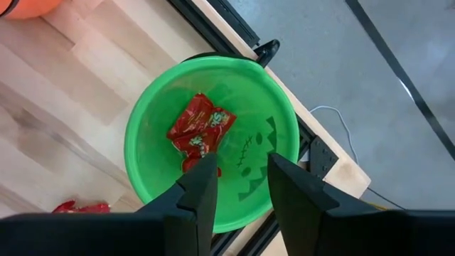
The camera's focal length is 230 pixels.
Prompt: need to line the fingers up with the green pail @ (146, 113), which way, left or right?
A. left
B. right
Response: A.

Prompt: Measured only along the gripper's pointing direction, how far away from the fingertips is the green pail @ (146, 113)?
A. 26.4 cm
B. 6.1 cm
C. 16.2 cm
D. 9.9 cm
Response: D.

